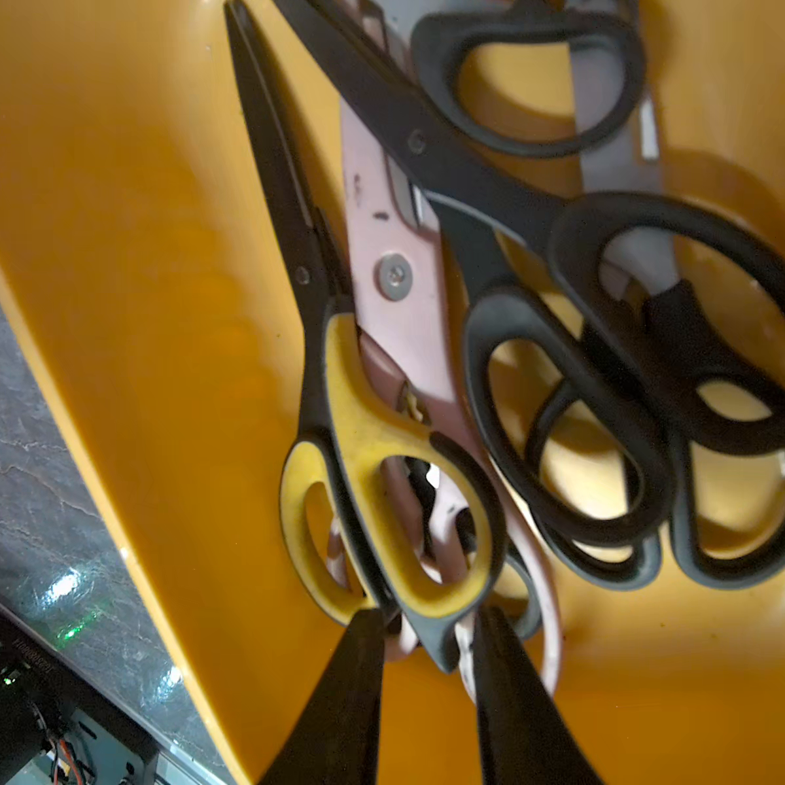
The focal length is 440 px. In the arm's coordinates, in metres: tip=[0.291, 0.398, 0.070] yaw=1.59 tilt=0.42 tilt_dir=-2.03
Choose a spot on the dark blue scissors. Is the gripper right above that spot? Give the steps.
Dark blue scissors: pixel (423, 126)
Spot straight below the gripper: (455, 571)
Gap right in the image ~ -0.013 m
Gap up in the image ~ 0.101 m
Image right, in the arm's axes = (cos(yaw), sin(yaw)) = (cos(1.59), sin(1.59)) = (-0.019, 1.000)
Image up, in the arm's axes = (-sin(yaw), cos(yaw)) = (-1.000, -0.019)
Move = gap right * image right + gap up * image up = -0.013 * (-0.019, 1.000) + 0.101 * (-1.000, -0.019) = (-0.101, -0.015) m
New position = tip + move = (0.291, 0.398) + (-0.101, -0.015) = (0.190, 0.383) m
Length of the move = sqrt((-0.101)**2 + (-0.015)**2) = 0.102 m
Lined up (within 0.02 m)? 0.102 >= 0.02, so no
